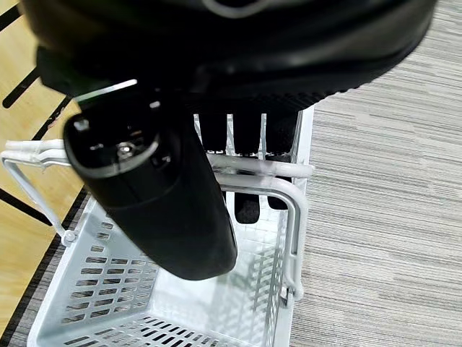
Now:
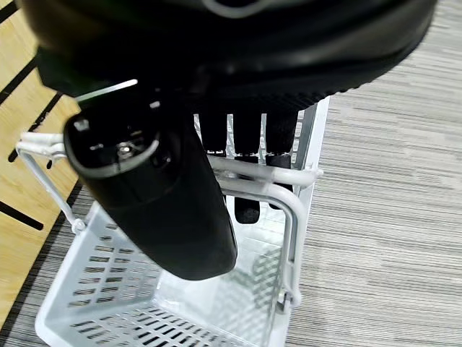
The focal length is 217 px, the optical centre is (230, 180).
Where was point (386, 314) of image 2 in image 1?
[396, 328]
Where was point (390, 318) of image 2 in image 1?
[400, 333]
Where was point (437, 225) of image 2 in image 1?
[451, 240]
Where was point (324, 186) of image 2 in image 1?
[336, 193]
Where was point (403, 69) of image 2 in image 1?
[421, 76]
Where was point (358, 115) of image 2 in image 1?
[374, 122]
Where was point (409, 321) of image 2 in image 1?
[420, 337]
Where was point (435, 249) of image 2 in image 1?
[449, 264]
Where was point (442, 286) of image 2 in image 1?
[454, 303]
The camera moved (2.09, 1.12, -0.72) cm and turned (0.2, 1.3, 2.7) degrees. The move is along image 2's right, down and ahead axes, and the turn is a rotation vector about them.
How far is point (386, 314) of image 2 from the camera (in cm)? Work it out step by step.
In image 1: (396, 328)
Lens distortion: small
Without the rotation = (396, 328) rotated by (-0.2, -1.3, -2.7) degrees = (395, 319)
Shift in x = 395 − 386 = 9 px, too small to triangulate
Depth by eye ≈ 55.9 cm
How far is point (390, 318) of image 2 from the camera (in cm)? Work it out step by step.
In image 1: (400, 333)
Lens distortion: small
Without the rotation = (400, 333) rotated by (-0.2, -1.3, -2.7) degrees = (399, 323)
Shift in x = 399 − 390 = 9 px, too small to triangulate
Depth by eye ≈ 55.4 cm
